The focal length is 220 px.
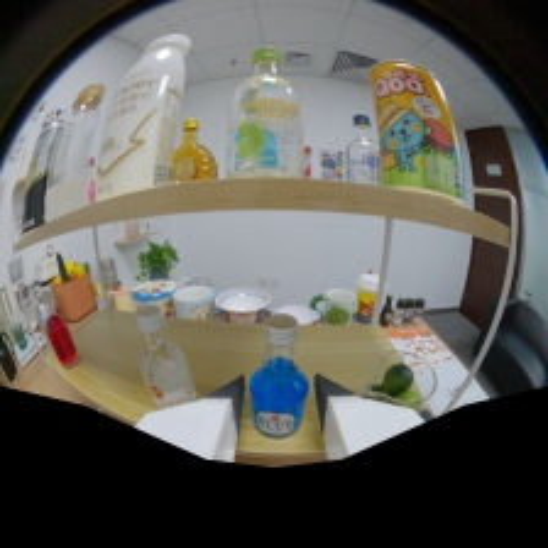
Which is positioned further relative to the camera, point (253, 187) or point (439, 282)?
point (439, 282)

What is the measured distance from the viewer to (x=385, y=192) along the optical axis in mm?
62

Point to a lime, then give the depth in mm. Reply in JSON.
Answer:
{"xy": [397, 382], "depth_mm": 126}

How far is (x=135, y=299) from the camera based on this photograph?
0.498 metres

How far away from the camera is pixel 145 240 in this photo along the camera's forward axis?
1.503m

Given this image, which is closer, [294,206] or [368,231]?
[294,206]

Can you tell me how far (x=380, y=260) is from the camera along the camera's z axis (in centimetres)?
192.5

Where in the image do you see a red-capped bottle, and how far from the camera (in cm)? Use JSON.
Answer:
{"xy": [368, 294], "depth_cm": 53.9}

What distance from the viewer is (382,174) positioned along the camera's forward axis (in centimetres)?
9.8

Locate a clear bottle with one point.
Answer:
[162,365]

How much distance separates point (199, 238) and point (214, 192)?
2.025 meters

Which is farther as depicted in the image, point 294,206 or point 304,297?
point 304,297

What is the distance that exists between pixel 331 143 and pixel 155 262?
1.756m

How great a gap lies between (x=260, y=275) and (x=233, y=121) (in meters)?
1.947

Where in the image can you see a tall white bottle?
[140,113]

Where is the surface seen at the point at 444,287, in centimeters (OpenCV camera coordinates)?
(207.6, 14.6, 199.0)

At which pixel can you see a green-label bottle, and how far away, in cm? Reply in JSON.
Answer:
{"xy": [262, 123], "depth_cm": 7.5}

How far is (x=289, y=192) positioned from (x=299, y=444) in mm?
166

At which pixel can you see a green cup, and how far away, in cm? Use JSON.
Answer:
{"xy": [333, 307], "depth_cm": 54.8}

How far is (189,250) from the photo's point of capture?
1.977 meters

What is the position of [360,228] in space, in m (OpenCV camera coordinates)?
(0.807, -0.436, 1.847)

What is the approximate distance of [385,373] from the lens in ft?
0.479

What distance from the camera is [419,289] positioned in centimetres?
201.1
